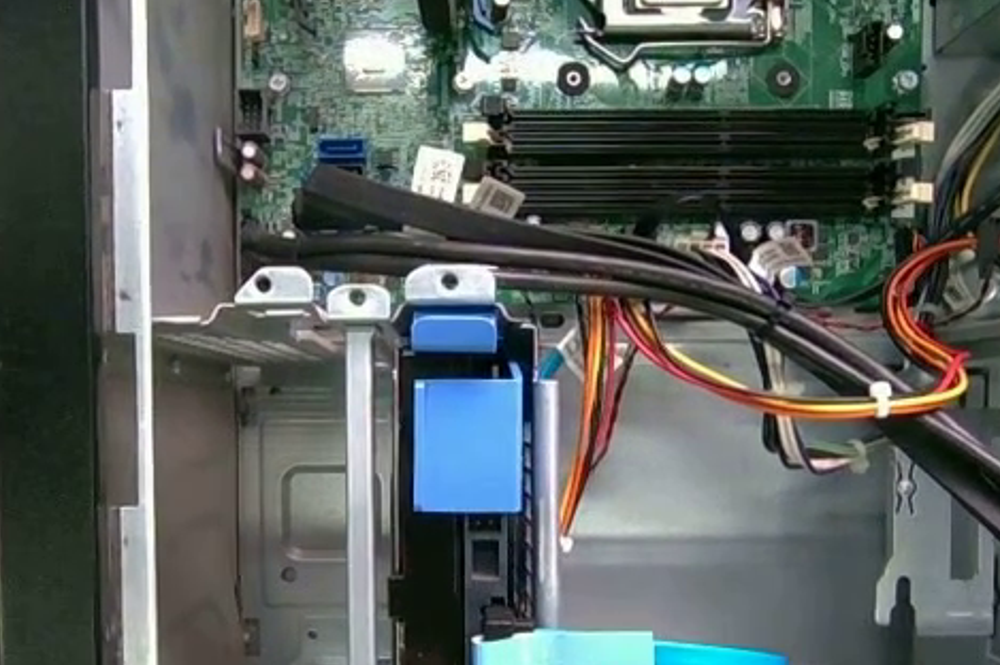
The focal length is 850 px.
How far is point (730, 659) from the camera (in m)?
0.17
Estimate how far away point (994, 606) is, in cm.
26.6
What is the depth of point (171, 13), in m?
0.24
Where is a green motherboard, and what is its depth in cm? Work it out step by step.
Position in the image: (342, 56)
Endpoints: (242, 77), (922, 77)
Apparent span = 922 − 242 = 680 px
Actual span ≈ 24.4 cm
Distance from the camera = focal length × actual span / apparent span = 850 × 24.4 / 680 = 30.5 cm
